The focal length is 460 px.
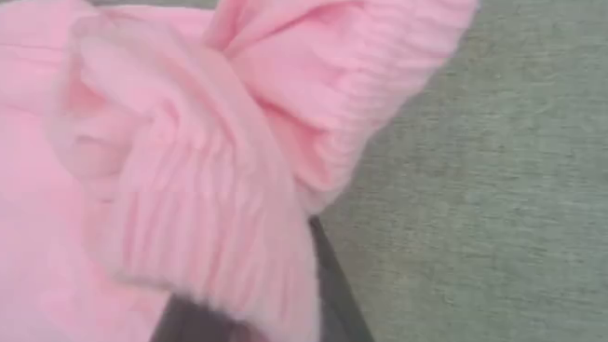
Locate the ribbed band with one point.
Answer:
(209, 210)

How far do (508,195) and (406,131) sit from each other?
0.03m

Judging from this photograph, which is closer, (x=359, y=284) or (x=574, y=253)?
(x=574, y=253)

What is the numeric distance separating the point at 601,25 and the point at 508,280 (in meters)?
0.07

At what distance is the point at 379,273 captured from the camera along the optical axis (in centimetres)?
15.6

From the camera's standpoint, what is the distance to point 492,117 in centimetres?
14.0

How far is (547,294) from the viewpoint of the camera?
0.463ft

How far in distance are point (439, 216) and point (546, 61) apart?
5.2cm

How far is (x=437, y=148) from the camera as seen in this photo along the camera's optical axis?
14.6 cm

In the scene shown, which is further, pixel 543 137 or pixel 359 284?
pixel 359 284

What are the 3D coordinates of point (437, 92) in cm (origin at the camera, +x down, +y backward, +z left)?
(-2.4, -14.4, -3.9)

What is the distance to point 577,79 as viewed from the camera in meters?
0.13

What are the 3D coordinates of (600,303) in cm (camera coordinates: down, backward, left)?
(3.6, -13.7, -8.1)

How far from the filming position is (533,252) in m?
0.14

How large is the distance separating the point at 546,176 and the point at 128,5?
15.5 cm

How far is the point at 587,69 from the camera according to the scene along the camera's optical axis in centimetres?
13.1

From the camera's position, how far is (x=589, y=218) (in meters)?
0.14
